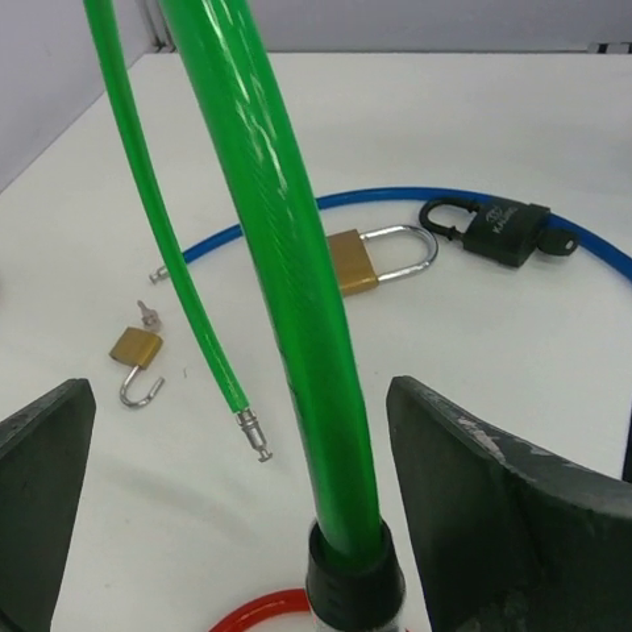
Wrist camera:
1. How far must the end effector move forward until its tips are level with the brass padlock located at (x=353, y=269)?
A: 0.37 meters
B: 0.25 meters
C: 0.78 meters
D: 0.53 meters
B
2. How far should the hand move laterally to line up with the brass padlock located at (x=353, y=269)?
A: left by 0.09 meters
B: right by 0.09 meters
B
